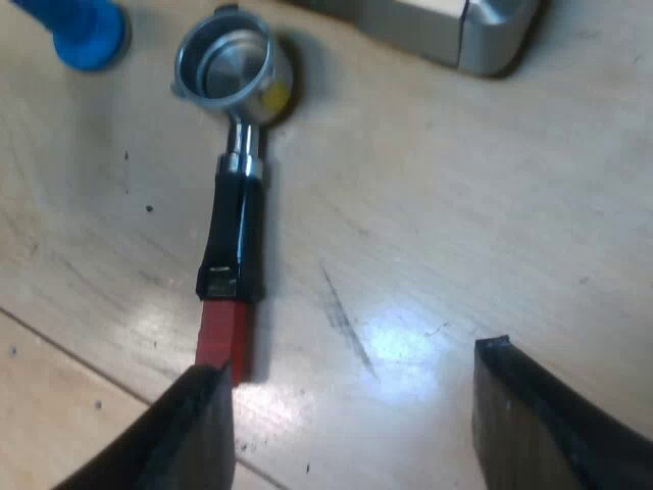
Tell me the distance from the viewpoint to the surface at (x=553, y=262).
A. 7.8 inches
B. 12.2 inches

B

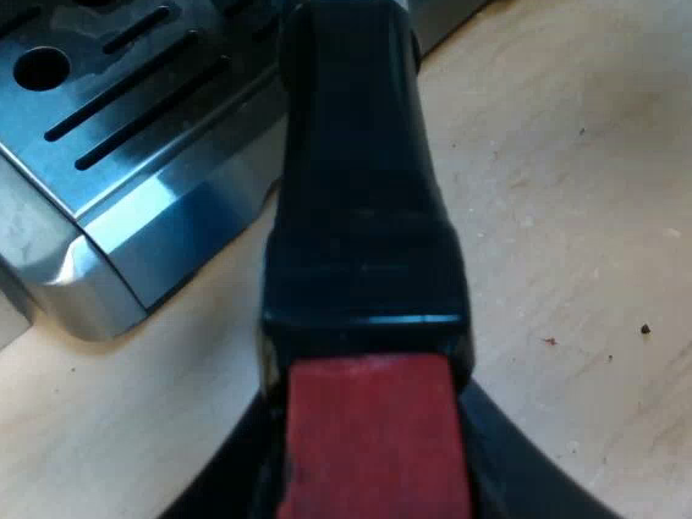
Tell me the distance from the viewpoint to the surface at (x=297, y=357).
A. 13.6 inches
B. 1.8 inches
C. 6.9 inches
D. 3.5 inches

D

